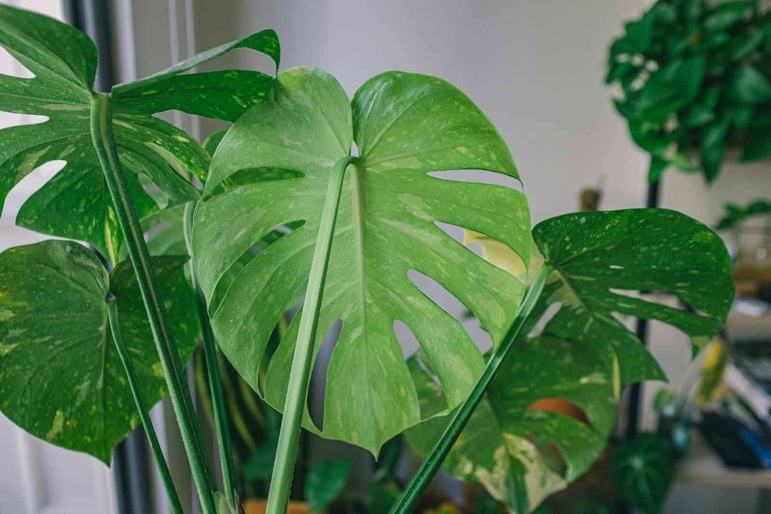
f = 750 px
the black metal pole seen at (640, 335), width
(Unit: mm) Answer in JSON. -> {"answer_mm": 20}
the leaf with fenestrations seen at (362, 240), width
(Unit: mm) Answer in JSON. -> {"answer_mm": 277}
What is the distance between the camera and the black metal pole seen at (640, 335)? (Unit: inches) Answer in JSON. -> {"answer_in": 62.2}
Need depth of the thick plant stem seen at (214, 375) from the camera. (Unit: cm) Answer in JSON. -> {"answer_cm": 65.4}
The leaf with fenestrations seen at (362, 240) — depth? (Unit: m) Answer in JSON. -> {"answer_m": 0.638}
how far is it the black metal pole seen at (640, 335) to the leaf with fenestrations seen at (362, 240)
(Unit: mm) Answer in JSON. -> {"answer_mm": 1109}
